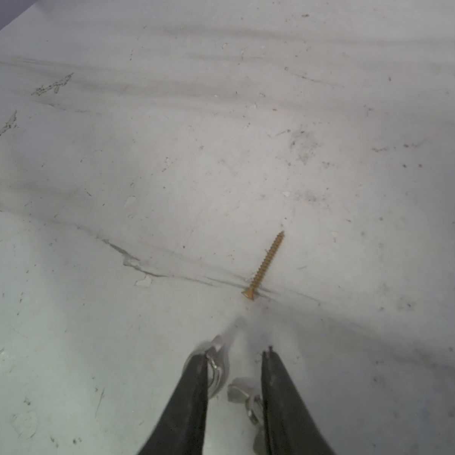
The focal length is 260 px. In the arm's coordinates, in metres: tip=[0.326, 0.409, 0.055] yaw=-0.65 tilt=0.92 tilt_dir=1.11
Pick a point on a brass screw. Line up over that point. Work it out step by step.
Brass screw: pixel (249, 291)
Where the gripper would land: (245, 361)
Offset right in the picture ≈ 0.004 m
Offset up in the picture ≈ 0.031 m
Picture right, in the arm's axes = (cos(yaw), sin(yaw)) = (cos(-0.65), sin(-0.65)) = (0.796, -0.605)
Picture up, in the arm's axes = (-sin(yaw), cos(yaw)) = (0.605, 0.796)
Move = offset right × picture right + offset up × picture up = 0.004 × (0.796, -0.605) + 0.031 × (0.605, 0.796) = (0.022, 0.022) m
Goal = tip + move = (0.326, 0.409) + (0.022, 0.022) = (0.348, 0.431) m
Distance to move = √(0.022² + 0.022²) = 0.031 m
Lined up before the move (within 0.02 m)? 0.031 ≥ 0.02, so no
